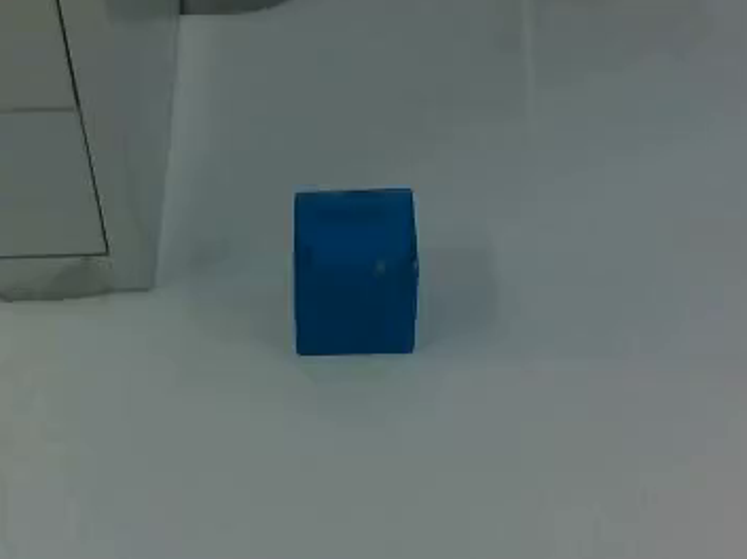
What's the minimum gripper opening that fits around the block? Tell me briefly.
Looks like 5.0 cm.
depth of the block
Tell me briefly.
Roughly 50.9 cm.
